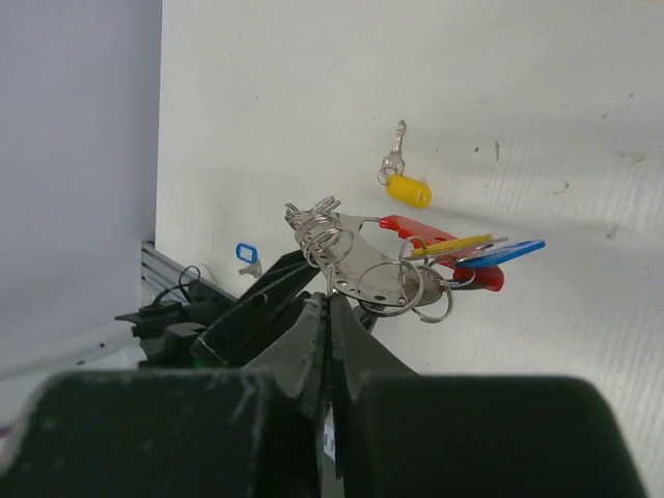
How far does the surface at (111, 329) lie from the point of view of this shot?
46.2 cm
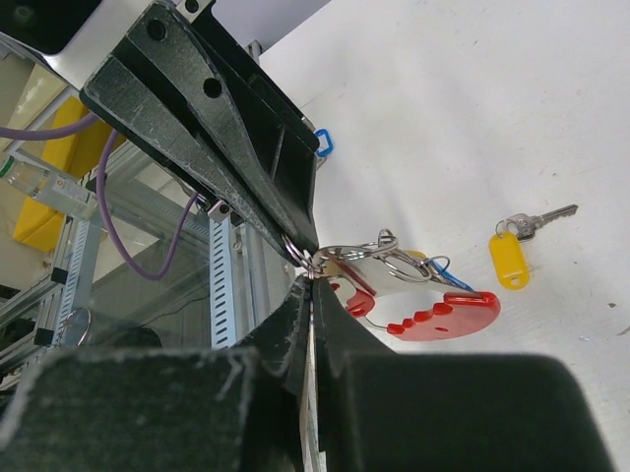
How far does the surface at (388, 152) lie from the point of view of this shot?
41.2 cm
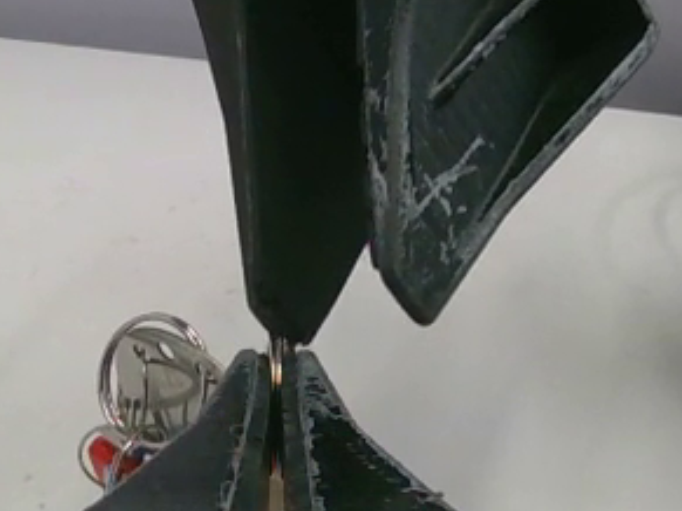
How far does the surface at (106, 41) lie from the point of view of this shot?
79.7 cm
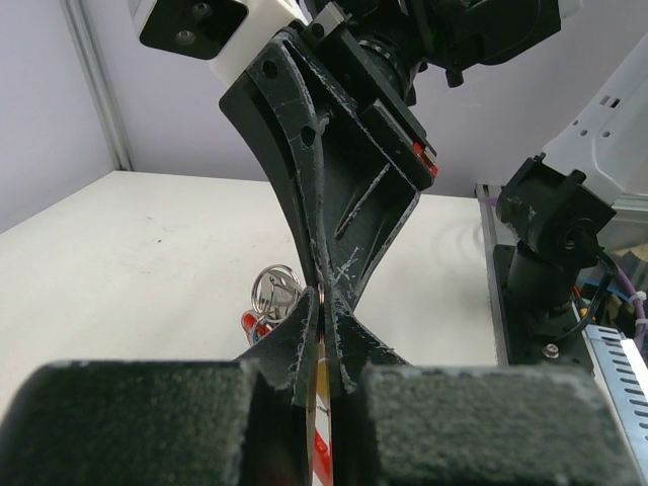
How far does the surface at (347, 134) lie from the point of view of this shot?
18.8 cm
